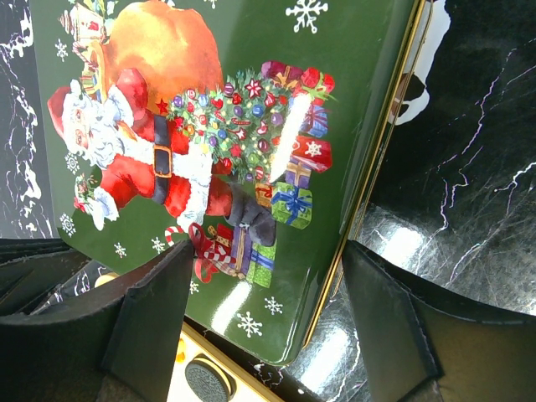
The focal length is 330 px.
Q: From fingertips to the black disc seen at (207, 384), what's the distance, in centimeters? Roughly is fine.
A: 18 centimeters
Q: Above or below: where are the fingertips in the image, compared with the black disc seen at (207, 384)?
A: above
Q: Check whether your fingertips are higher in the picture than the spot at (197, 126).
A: no
